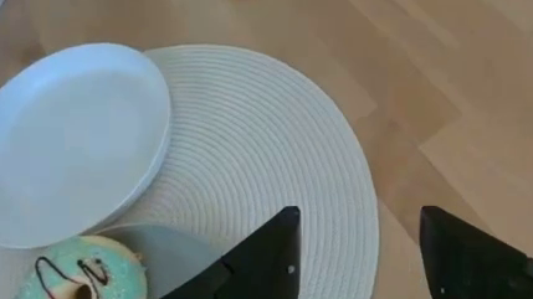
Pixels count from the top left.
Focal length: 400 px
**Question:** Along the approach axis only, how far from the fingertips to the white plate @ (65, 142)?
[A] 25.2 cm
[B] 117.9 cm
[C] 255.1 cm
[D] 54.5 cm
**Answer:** [A] 25.2 cm

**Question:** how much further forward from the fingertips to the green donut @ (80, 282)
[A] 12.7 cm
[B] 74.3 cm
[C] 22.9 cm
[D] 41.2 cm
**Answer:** [A] 12.7 cm

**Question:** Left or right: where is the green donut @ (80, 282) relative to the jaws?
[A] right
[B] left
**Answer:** [B] left

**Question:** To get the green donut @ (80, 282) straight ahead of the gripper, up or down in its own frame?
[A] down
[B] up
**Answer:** [A] down

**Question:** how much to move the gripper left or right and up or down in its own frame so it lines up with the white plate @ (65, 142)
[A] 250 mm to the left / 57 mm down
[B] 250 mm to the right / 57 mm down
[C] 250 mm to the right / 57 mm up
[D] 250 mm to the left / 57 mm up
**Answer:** [A] 250 mm to the left / 57 mm down

